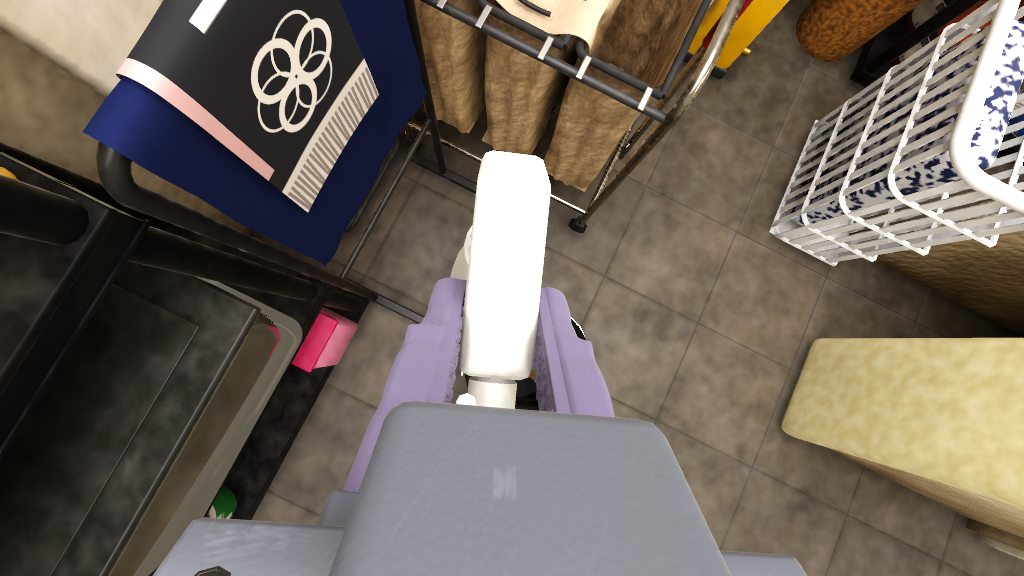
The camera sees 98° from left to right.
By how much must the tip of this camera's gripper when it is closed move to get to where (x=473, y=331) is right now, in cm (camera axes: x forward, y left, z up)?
(-2.9, 0.7, -0.8)

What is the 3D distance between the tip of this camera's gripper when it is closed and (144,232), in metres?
0.449

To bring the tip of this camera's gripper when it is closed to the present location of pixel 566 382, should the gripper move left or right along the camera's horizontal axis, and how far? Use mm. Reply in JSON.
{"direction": "right", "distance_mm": 18}

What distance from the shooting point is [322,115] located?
22.74 inches

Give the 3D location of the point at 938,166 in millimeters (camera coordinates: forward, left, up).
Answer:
(987, -940, 268)

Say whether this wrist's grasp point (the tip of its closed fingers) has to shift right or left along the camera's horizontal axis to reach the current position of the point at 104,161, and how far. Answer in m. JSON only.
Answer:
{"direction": "left", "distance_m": 0.318}

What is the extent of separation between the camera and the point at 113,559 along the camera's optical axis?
1.877 feet

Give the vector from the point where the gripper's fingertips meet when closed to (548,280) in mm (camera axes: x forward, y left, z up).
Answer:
(1225, -118, 29)

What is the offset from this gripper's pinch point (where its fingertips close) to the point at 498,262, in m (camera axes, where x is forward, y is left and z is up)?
(-0.028, -0.001, 0.014)

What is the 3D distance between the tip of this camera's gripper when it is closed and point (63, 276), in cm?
43.7

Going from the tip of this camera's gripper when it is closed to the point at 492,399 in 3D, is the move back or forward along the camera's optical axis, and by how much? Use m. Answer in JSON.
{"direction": "back", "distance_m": 0.028}

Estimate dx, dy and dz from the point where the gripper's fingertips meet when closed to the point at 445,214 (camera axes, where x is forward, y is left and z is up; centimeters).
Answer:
(122.4, 20.2, 23.4)

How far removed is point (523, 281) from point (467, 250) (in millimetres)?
49

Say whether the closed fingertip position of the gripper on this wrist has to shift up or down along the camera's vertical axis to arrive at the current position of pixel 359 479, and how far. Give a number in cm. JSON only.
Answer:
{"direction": "down", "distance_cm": 2.7}

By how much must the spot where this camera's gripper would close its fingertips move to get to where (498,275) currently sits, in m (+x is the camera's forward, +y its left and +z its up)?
(-0.028, -0.001, 0.010)

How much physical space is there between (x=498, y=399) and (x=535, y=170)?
7.5 cm

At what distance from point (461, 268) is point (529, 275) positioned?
0.123 m

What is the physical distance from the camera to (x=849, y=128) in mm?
1333

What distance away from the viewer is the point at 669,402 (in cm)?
137.8

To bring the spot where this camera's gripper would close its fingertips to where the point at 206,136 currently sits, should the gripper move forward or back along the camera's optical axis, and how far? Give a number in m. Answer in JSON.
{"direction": "forward", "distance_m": 0.251}
